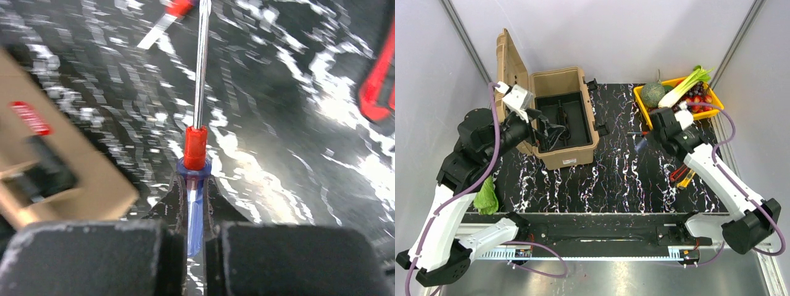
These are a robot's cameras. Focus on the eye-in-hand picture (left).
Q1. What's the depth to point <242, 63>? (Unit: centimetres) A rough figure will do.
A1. 29 centimetres.

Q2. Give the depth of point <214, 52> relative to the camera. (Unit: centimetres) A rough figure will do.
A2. 30 centimetres.

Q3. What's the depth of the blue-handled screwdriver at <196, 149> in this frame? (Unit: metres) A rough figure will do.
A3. 0.13 metres.

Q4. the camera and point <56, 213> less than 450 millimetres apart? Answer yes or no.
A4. Yes.

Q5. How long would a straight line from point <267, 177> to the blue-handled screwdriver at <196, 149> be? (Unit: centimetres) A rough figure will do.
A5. 21 centimetres.

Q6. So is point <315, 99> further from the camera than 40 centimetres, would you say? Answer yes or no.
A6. No.

